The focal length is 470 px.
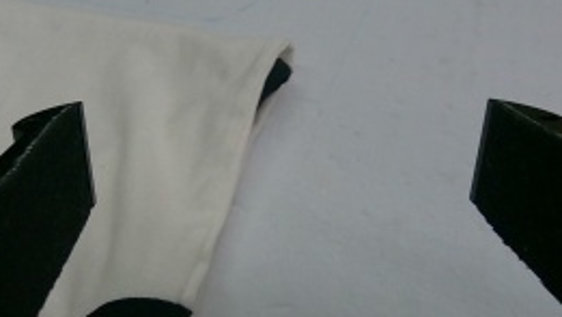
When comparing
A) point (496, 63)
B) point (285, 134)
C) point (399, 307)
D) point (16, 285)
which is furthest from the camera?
point (496, 63)

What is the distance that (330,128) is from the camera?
0.740 feet

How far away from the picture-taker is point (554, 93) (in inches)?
9.18

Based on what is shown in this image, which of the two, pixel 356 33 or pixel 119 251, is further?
pixel 356 33

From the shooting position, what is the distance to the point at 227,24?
28.9 centimetres

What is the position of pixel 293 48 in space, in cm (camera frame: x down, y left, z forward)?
(-6.4, -0.7, 26.9)

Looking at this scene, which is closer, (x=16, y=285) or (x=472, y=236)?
(x=16, y=285)

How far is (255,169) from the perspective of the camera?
0.212m

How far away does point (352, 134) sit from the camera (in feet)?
0.731

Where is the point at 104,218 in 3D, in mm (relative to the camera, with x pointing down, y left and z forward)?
(26, 76, 197)

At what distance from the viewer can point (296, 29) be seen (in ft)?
0.924

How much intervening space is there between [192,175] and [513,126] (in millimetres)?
146

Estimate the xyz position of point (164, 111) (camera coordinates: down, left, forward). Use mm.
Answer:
(-25, 61, 240)

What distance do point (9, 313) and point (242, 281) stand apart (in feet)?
0.366

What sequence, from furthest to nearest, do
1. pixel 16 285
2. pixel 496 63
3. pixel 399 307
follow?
pixel 496 63, pixel 399 307, pixel 16 285

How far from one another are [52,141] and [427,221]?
148 millimetres

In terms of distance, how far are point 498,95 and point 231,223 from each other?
0.468 ft

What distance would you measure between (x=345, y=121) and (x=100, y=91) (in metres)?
0.136

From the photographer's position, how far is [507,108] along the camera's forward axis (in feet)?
0.312

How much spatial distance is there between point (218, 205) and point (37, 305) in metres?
0.122

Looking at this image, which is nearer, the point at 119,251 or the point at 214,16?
the point at 119,251

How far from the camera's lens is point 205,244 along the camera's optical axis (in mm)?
187

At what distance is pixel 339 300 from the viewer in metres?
0.171
